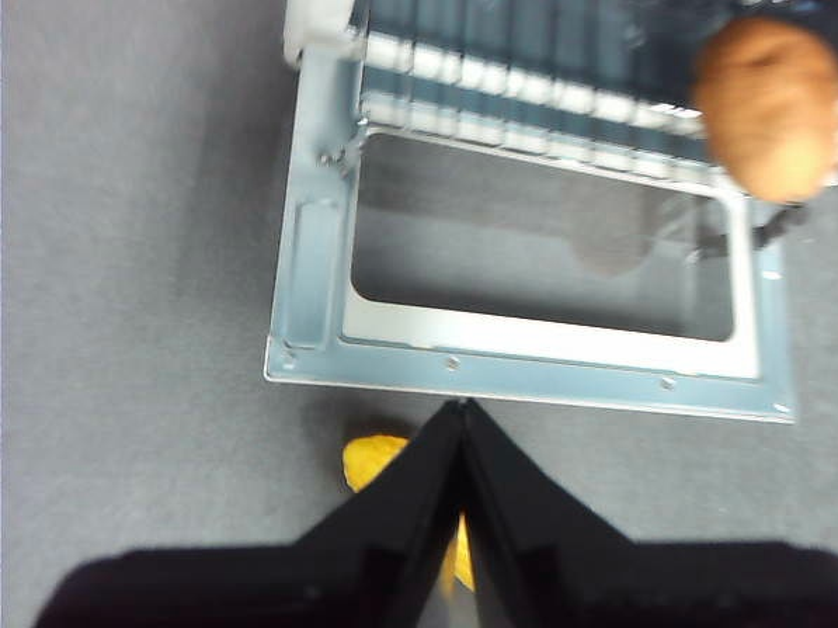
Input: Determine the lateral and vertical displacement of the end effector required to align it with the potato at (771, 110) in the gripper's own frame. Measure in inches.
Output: right 5.4 in; up 1.8 in
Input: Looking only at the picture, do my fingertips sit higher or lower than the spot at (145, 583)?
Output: higher
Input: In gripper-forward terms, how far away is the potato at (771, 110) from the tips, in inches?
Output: about 7.4 in
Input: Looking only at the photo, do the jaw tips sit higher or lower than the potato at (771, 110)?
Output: lower
